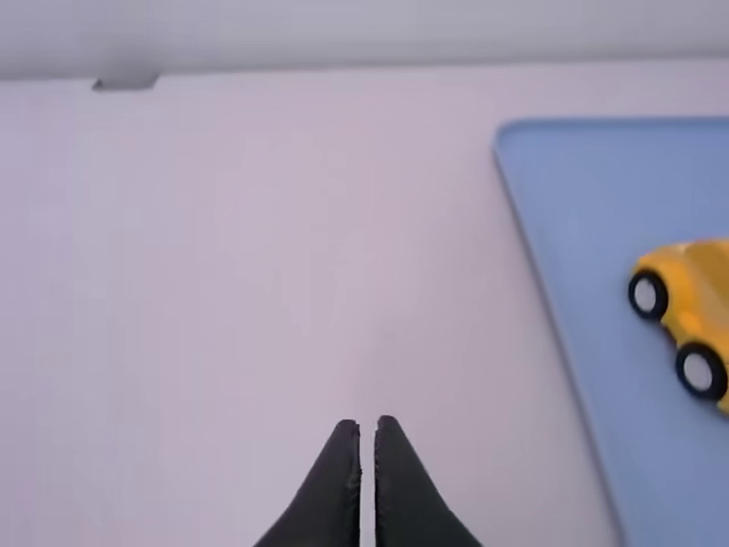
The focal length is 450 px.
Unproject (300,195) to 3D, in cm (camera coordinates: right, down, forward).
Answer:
(-5.0, -6.3, 33.7)

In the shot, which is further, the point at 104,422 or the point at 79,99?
the point at 79,99

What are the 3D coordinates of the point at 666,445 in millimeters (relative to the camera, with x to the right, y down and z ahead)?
(142, 78, 208)

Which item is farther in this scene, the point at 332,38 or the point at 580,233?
the point at 332,38

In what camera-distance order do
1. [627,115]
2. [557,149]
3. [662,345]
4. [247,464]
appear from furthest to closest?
[627,115] > [557,149] > [662,345] > [247,464]

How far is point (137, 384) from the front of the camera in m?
0.236

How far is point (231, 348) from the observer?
249 millimetres

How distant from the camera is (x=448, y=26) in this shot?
0.478 meters

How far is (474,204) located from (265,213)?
15.2cm

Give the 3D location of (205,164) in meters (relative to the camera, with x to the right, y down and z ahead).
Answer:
(-0.131, -0.094, 0.365)

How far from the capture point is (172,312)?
10.49 inches

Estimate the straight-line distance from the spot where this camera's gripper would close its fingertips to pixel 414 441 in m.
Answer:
0.128

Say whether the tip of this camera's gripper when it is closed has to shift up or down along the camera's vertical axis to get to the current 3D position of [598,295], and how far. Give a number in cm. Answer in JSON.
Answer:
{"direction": "up", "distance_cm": 2.5}

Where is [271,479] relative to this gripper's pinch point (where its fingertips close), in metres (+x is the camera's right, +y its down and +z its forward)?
(-0.044, 0.057, 0.108)

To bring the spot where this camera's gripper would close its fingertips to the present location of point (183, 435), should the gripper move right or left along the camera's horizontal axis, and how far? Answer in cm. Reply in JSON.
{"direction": "left", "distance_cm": 9.0}

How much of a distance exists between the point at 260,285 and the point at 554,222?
20.4 cm

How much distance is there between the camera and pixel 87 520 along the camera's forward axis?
0.634ft

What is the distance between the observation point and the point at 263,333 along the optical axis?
0.255 metres

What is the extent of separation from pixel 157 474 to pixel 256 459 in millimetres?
46

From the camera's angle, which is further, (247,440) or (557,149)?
(557,149)

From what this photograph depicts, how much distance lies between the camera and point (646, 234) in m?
0.302

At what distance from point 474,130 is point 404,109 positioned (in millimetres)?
70

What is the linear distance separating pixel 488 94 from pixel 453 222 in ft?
0.643

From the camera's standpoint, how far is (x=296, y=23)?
470 mm

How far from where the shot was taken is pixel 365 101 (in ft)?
1.410

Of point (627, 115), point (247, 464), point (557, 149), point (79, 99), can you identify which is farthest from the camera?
point (79, 99)
